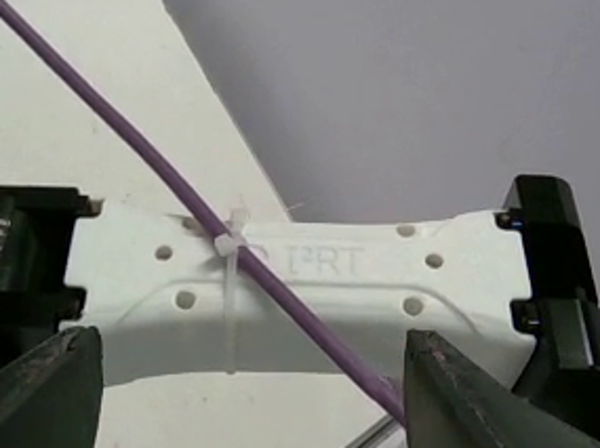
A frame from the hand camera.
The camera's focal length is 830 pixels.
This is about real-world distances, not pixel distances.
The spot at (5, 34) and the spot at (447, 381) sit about 71 centimetres from each other.
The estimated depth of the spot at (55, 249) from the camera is 32 centimetres.
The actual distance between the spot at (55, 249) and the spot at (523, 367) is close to 19 centimetres.
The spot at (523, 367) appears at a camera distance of 32 centimetres.
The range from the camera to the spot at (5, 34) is 74 centimetres.
